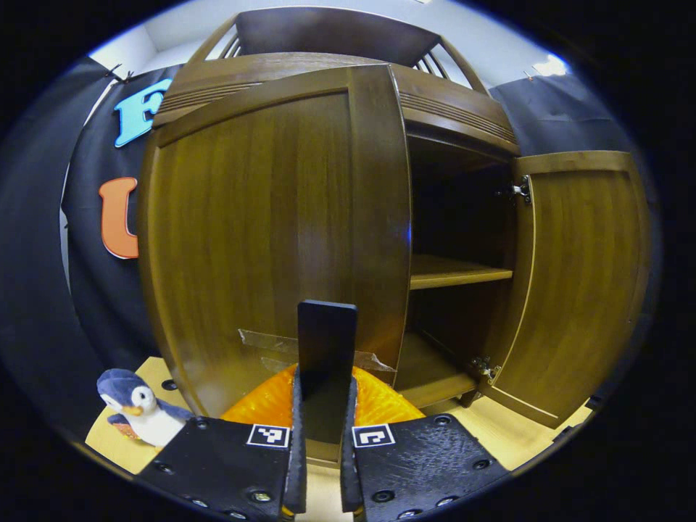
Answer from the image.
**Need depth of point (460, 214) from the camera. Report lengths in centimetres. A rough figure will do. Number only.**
46

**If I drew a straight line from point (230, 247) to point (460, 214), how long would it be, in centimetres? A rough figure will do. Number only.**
46

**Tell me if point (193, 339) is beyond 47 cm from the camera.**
nope

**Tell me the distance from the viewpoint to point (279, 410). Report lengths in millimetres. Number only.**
85

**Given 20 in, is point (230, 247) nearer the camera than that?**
yep

